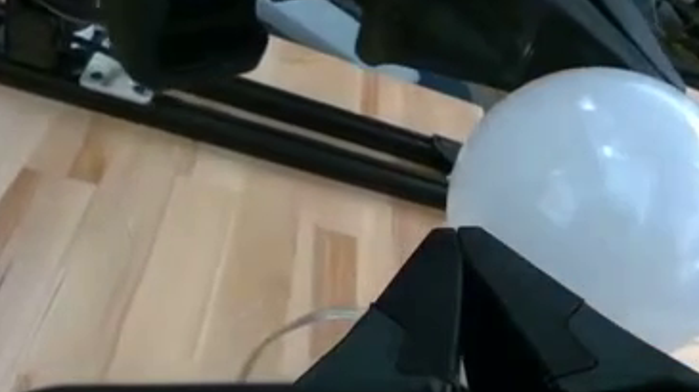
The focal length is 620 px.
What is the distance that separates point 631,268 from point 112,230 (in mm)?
359

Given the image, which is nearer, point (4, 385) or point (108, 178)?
point (4, 385)

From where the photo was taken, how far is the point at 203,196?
0.45 metres

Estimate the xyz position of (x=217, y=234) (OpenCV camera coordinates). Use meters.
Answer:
(-0.087, 0.025, 0.433)

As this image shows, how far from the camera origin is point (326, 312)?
0.42 metres

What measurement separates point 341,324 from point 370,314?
351 millimetres

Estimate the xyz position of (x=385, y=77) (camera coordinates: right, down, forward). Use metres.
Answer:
(0.040, -0.126, 0.652)

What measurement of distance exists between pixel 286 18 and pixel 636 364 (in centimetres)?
65.3

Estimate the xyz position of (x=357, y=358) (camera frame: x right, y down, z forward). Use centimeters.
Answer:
(0.1, 1.6, 6.4)

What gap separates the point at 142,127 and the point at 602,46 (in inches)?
15.68

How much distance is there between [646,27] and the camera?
14.8 cm

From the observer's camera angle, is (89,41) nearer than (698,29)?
Yes

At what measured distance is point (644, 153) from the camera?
0.11 meters

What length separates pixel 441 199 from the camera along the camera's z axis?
52.6 cm

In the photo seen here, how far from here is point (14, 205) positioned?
395 mm

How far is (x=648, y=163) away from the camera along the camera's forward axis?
0.11 metres

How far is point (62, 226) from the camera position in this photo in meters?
0.40

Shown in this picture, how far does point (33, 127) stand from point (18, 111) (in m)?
0.02

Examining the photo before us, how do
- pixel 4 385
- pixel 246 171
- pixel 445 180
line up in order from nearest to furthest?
1. pixel 4 385
2. pixel 246 171
3. pixel 445 180

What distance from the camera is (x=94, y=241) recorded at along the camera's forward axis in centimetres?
39.7

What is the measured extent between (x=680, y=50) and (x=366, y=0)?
3.77 m

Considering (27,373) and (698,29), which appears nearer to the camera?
(27,373)

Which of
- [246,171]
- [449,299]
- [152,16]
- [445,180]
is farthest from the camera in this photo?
[445,180]
